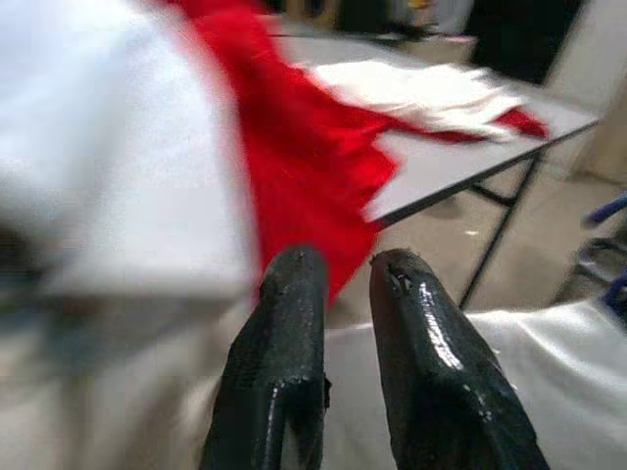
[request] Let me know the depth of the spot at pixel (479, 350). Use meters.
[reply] Roughly 0.064 m
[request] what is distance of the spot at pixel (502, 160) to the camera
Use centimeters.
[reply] Roughly 48.6 cm
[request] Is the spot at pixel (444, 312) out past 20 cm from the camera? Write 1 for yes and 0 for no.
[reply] 0
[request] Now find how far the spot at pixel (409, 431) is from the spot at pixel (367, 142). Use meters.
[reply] Roughly 0.346 m
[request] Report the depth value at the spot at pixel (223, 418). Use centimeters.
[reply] Roughly 5.7 cm
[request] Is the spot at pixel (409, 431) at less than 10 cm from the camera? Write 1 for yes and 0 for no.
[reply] 1
